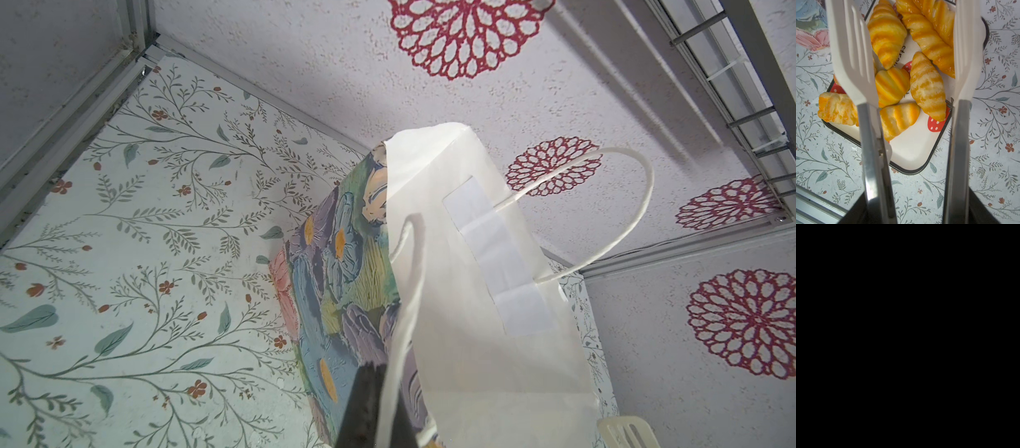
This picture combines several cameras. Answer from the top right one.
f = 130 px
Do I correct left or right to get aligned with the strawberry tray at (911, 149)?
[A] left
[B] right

[A] left

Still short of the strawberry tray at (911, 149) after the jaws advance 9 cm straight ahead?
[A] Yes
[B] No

[A] Yes

